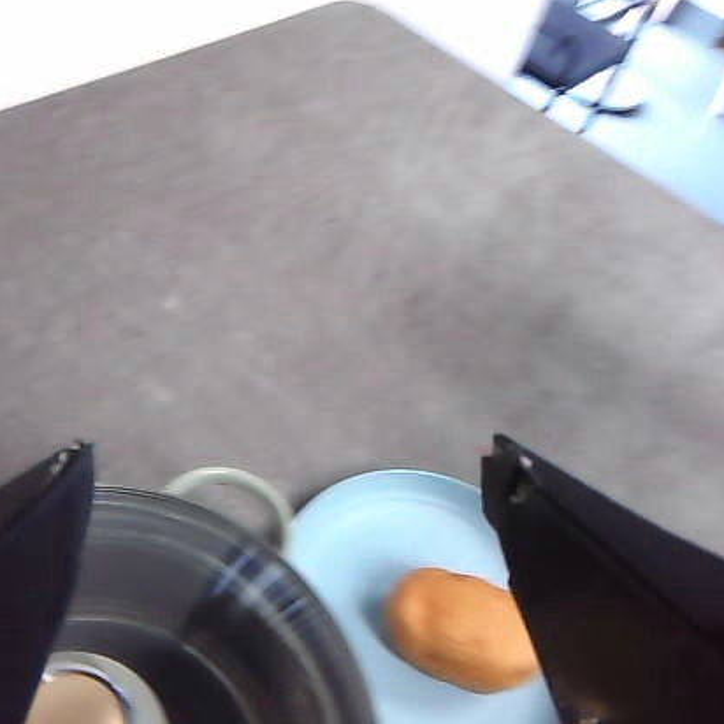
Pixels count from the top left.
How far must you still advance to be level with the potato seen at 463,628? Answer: 0.238 m
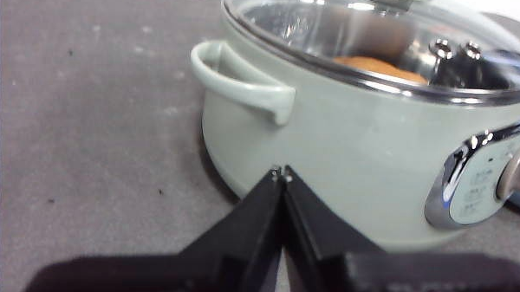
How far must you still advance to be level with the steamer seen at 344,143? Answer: 0.084 m
